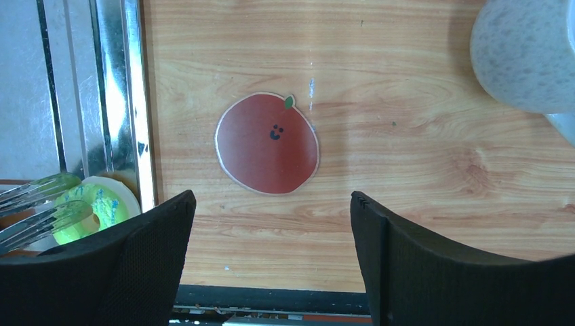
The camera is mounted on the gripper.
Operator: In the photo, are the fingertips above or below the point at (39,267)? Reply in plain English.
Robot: The fingertips appear above the point at (39,267) in the photo.
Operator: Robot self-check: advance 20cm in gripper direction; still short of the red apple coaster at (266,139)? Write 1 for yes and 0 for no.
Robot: 0
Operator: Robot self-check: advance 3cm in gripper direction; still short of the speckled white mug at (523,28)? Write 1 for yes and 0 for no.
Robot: 1
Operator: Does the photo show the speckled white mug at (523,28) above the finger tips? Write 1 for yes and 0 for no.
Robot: 1.
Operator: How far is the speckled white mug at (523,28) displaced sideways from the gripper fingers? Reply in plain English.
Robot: Lining my fingers up with the speckled white mug at (523,28) takes a sideways move of 132mm right.
